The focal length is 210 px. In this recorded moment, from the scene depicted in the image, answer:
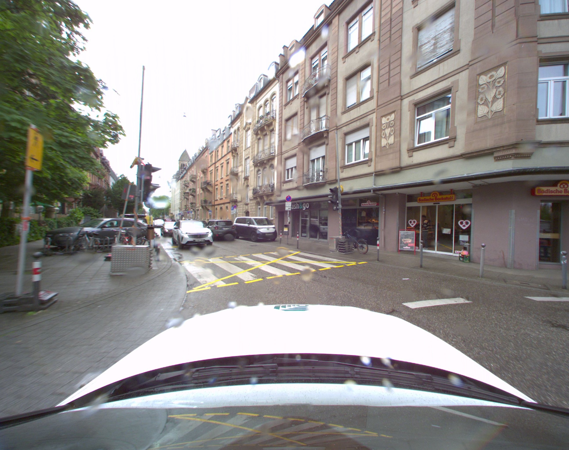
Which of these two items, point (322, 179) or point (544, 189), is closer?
point (544, 189)

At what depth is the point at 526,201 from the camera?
7254mm

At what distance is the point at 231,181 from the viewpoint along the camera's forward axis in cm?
3115

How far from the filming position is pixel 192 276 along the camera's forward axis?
245 inches

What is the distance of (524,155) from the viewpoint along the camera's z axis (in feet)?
24.1

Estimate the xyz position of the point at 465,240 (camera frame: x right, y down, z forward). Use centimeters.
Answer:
(741, 70, 890)

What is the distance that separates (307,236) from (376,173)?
7297mm

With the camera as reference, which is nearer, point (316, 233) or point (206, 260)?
point (206, 260)

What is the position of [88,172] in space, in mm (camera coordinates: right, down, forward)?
(-10068, -2546, 10736)

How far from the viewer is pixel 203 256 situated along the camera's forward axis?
31.5ft

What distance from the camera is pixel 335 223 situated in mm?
14050

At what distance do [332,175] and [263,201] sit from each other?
10.4m

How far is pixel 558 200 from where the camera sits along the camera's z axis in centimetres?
735

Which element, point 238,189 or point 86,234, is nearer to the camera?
point 86,234

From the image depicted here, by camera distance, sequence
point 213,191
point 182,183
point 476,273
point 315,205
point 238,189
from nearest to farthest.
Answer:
point 476,273
point 315,205
point 238,189
point 213,191
point 182,183

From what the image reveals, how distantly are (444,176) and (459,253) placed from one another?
10.7ft

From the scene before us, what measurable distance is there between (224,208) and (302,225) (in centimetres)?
1800

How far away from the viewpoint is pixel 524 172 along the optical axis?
6.48m

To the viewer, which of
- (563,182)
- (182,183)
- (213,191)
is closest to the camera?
(563,182)

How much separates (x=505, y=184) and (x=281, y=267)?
835cm

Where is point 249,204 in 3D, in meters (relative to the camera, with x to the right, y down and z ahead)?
(-4.80, -2.34, 26.09)

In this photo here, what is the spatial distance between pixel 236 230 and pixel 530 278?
15.4 metres

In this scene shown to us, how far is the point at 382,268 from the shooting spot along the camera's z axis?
23.6 ft
